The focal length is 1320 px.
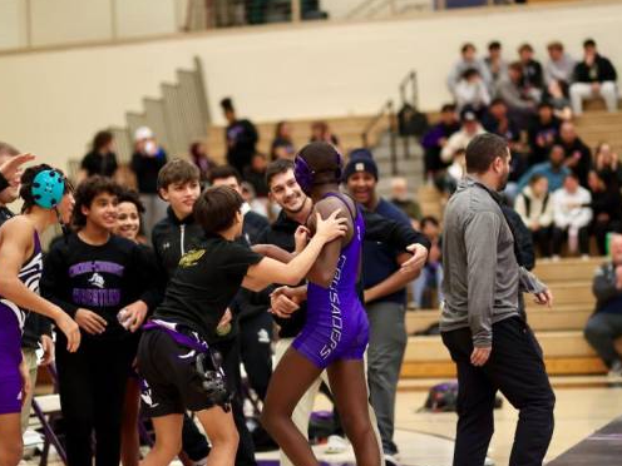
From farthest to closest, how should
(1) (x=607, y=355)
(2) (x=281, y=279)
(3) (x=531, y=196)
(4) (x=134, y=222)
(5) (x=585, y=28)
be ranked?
(5) (x=585, y=28), (3) (x=531, y=196), (1) (x=607, y=355), (4) (x=134, y=222), (2) (x=281, y=279)

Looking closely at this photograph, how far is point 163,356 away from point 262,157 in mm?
12477

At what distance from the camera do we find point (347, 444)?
9.36m

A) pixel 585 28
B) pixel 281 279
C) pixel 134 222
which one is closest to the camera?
pixel 281 279

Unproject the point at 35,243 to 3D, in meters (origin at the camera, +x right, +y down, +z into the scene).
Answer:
(-1.29, 0.05, 6.17)

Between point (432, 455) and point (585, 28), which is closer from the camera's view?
point (432, 455)

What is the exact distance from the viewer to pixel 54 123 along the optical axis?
2214 cm

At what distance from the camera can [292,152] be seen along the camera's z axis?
18.3 meters

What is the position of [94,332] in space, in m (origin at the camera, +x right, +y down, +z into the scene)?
(-1.12, 0.52, 6.81)

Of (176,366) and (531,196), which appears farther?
(531,196)

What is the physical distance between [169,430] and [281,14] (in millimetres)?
16990

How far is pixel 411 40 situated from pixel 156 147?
16.9 ft

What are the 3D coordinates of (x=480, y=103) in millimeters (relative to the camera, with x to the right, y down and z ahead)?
(2472, -1888, 19271)

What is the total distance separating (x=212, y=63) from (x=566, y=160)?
23.1 ft

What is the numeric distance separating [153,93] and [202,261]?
16.3m

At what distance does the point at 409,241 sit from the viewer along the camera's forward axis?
7.28 metres

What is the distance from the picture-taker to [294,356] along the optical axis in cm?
609

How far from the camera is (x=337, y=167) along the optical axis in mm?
6220

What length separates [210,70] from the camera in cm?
2202

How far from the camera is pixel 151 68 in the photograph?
22.1 metres

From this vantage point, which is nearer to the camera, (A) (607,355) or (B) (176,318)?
(B) (176,318)

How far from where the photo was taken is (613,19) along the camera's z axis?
1972 centimetres

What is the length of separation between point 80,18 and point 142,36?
139 cm
